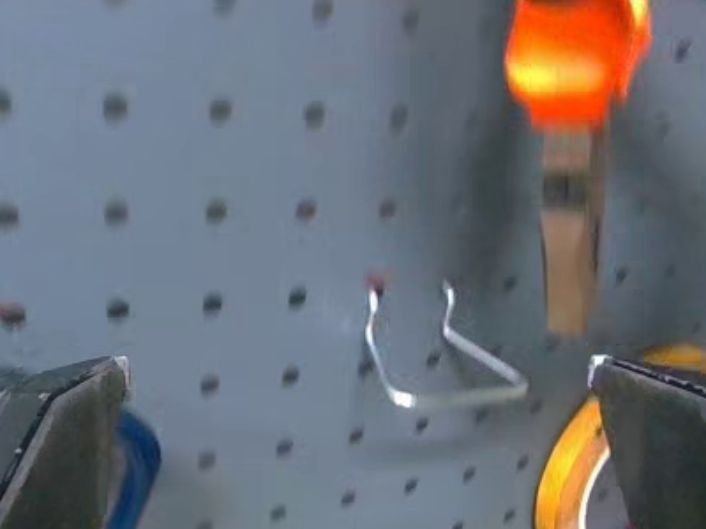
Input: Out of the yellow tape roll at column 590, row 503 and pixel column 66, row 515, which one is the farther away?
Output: the yellow tape roll at column 590, row 503
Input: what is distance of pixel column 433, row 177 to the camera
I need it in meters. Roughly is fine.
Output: 0.21 meters
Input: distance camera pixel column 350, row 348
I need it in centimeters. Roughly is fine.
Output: 21 centimeters
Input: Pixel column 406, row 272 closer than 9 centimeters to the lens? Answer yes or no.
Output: no
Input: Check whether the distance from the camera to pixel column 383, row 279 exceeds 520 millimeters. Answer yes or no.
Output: no
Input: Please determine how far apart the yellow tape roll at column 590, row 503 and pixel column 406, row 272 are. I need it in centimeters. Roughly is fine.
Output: 15 centimeters
